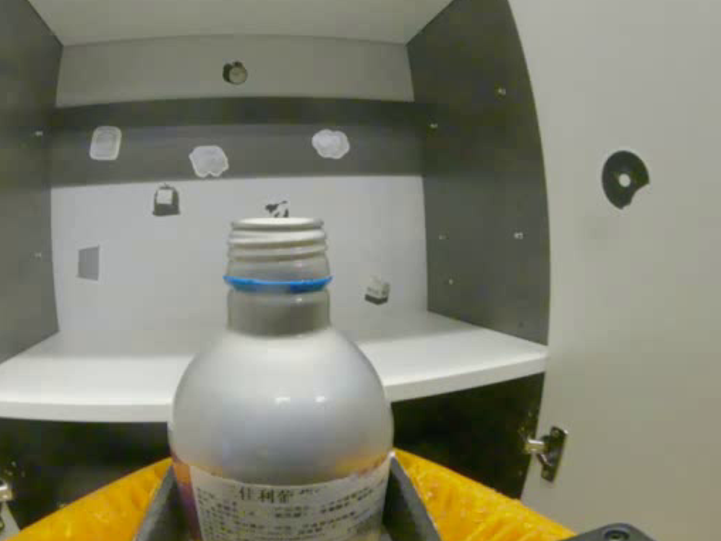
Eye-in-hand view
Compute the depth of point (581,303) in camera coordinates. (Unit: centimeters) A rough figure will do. ~31 centimeters
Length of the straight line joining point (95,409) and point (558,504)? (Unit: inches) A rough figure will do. ~14 inches
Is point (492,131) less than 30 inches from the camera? Yes
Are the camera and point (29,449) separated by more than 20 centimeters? Yes
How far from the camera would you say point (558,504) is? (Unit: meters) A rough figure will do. ~0.29 meters
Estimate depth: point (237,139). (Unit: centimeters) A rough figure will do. ~52 centimeters
